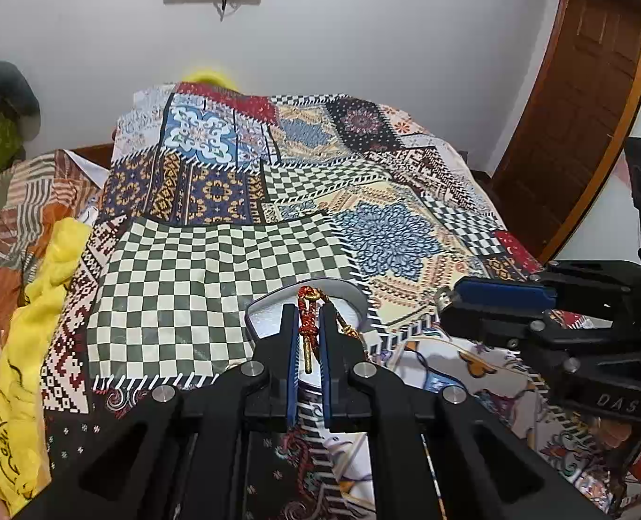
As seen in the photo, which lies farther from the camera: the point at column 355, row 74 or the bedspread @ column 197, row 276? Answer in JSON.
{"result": "point at column 355, row 74"}
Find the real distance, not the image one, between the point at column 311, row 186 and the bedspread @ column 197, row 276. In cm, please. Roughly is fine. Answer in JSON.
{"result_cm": 25}
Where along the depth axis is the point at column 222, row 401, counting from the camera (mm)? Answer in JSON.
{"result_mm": 67}
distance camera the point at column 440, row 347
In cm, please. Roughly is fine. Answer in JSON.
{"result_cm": 22}
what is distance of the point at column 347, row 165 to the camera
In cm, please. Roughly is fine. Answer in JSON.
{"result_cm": 49}
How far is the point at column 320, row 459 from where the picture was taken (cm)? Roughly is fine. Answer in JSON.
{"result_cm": 17}
